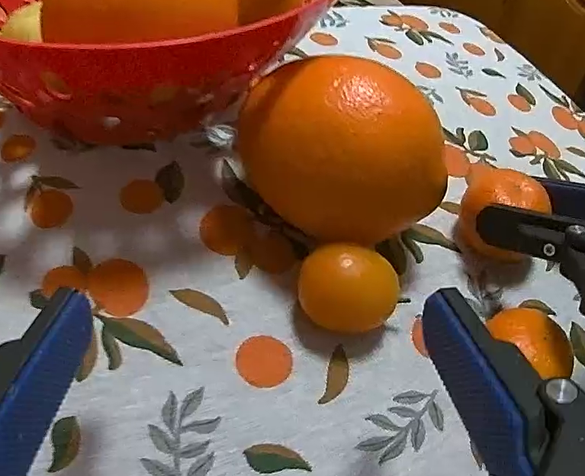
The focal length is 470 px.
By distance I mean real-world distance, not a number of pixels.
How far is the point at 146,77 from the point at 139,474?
0.135 metres

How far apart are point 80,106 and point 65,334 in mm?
103

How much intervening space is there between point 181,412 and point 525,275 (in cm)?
17.0

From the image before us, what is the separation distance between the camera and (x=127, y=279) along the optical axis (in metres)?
0.181

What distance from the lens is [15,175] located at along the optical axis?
20.0 cm

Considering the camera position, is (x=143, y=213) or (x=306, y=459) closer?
(x=306, y=459)

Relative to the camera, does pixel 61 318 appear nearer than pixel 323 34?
Yes

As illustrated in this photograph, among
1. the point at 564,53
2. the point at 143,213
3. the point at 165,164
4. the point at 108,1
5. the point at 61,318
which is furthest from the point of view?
the point at 564,53

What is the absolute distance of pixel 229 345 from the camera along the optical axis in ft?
0.566

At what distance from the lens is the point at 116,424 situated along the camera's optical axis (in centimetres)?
14.5

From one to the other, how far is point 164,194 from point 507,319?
0.158 meters

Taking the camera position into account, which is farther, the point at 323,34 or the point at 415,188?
the point at 323,34

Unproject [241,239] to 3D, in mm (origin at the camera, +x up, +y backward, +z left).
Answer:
(-1, -204, 22)

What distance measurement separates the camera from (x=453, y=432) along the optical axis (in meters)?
0.163

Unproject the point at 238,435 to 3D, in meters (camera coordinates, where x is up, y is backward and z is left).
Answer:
(-0.069, -0.152, 0.017)

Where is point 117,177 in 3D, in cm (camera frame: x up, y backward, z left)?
(2.8, -21.2, 8.4)

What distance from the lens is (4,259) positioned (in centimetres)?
17.3

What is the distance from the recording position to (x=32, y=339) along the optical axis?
0.288 ft

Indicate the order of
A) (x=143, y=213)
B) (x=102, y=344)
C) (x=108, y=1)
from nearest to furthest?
(x=108, y=1)
(x=102, y=344)
(x=143, y=213)

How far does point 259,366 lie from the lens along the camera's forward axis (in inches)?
6.66

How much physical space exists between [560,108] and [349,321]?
0.279 metres

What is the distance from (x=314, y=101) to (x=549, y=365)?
12.9 cm

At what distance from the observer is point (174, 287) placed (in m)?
0.183
